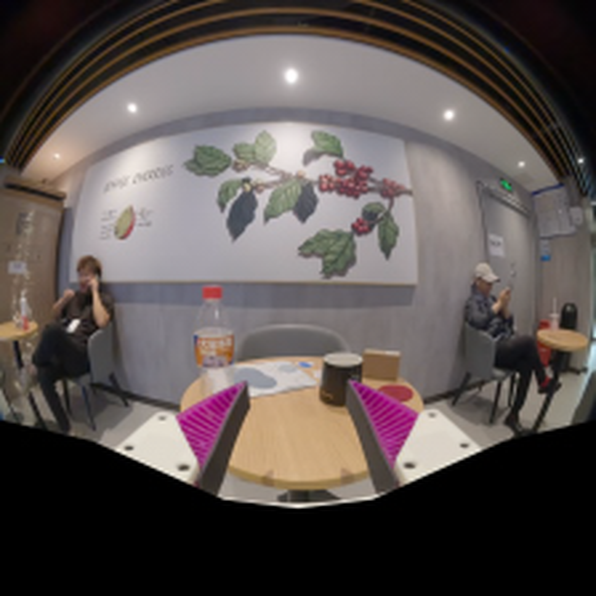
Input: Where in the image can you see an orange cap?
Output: (211, 294)
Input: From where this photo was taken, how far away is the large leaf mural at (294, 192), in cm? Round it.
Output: 144 cm
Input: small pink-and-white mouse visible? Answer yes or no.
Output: No
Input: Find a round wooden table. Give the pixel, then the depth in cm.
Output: (294, 440), 33 cm
